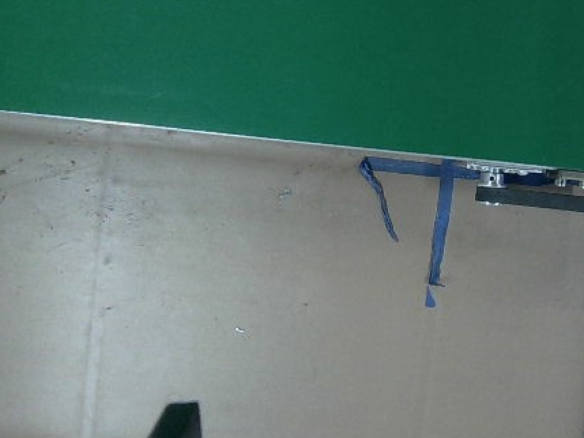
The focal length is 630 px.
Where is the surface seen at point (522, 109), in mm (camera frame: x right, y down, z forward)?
(143, -68, 379)

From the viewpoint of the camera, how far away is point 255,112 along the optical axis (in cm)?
39.6

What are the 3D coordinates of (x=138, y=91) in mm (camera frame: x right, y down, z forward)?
(-97, -81, 403)

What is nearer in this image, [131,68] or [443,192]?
[131,68]

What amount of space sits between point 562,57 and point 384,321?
226mm

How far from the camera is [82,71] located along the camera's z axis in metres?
0.406

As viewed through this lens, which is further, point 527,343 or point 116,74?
point 527,343

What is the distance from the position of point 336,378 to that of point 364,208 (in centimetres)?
13.0

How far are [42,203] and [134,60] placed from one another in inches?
6.03

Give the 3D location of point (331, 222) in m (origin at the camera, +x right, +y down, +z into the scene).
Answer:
(0.030, 0.002, 0.471)

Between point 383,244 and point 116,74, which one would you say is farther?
point 383,244

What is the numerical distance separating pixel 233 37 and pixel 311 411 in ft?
0.916

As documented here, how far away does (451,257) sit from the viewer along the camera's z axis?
1.520 feet

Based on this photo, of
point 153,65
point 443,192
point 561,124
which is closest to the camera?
point 561,124

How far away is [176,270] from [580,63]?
31.9cm

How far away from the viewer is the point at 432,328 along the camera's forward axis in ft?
1.540

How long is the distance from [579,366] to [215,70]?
1.111ft

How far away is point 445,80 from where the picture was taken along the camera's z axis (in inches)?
15.07

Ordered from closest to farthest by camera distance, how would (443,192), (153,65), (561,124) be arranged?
1. (561,124)
2. (153,65)
3. (443,192)

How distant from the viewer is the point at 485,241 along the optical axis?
1.507 ft

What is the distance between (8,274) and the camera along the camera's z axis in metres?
0.500

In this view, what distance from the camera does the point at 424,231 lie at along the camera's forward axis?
464 mm

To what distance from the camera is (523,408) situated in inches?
18.40
